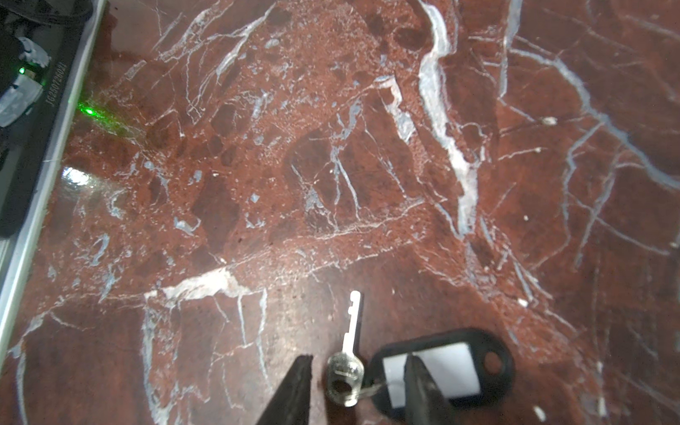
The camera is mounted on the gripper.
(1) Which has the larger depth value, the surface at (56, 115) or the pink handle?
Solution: not in this picture
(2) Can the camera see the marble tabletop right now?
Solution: yes
